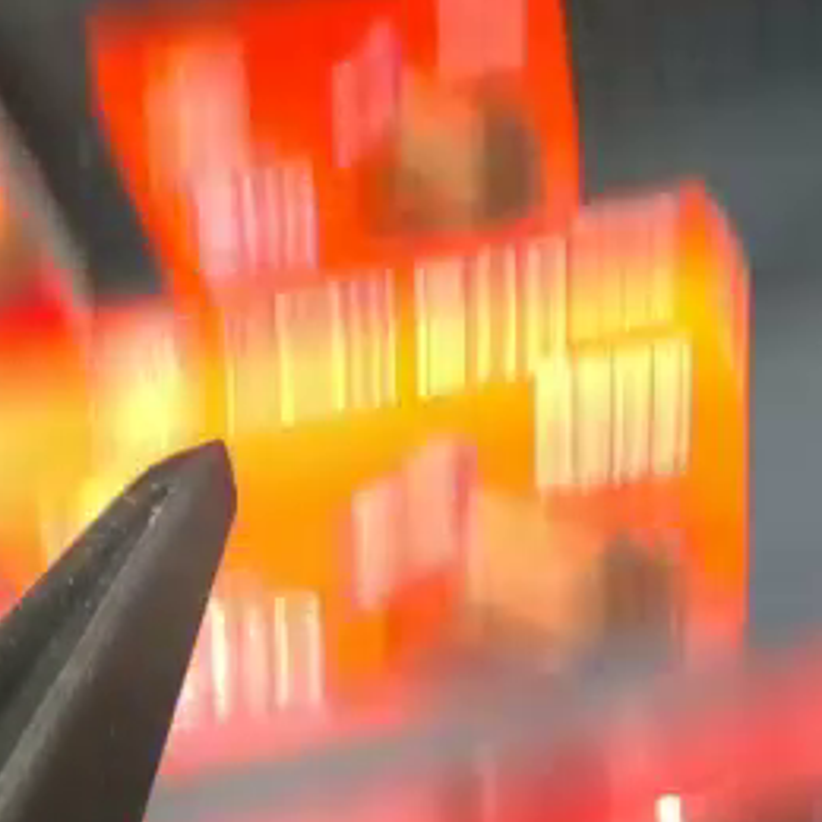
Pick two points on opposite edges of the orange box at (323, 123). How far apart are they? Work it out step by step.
Real size ~ 17.3 cm
Edge pixels: (119, 155), (569, 86)
Apparent size = sqrt((569 - 119)**2 + (155 - 86)**2) = 455 px
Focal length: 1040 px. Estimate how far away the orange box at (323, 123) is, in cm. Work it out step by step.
Distance from the camera = focal length * real size / apparent size = 1040 * 17.3 / 455 = 39.5 cm
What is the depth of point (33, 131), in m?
0.40
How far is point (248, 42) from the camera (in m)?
0.37
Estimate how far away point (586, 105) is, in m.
0.46
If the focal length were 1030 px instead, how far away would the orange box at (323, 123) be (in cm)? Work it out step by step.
Distance from the camera = focal length * real size / apparent size = 1030 * 17.3 / 455 = 39.2 cm
